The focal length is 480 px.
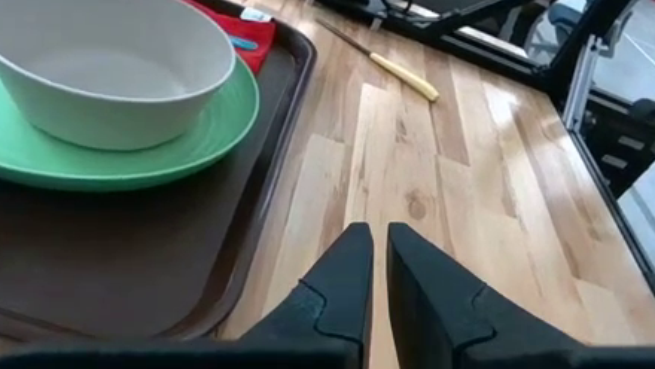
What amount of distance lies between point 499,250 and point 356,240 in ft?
1.206

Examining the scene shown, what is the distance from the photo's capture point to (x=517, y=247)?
44.1 cm

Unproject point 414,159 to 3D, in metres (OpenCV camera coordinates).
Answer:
(0.090, -0.026, 0.495)

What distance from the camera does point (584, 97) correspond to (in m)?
0.715

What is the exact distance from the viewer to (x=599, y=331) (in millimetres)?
394

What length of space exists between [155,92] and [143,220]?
0.133m

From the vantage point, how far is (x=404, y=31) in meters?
0.754

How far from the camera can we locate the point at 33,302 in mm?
258

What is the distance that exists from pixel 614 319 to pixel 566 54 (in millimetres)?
480

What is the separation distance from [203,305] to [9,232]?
11.9 cm

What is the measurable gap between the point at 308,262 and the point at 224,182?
91 mm

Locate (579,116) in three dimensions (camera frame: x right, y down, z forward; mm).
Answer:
(379, -102, 707)

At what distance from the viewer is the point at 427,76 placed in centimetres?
67.0

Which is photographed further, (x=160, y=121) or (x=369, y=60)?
(x=369, y=60)

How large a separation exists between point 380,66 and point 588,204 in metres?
0.308

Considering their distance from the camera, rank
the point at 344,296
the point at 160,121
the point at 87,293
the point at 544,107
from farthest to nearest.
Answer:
the point at 544,107 → the point at 160,121 → the point at 87,293 → the point at 344,296

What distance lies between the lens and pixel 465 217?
448mm

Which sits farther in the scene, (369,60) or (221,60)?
(369,60)

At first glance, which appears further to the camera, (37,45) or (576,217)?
(576,217)

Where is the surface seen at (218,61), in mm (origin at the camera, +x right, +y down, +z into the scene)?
(-86, -98, 381)

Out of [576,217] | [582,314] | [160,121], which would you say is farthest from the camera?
[576,217]

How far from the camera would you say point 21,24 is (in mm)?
347

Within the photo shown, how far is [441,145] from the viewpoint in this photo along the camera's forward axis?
1.754 feet
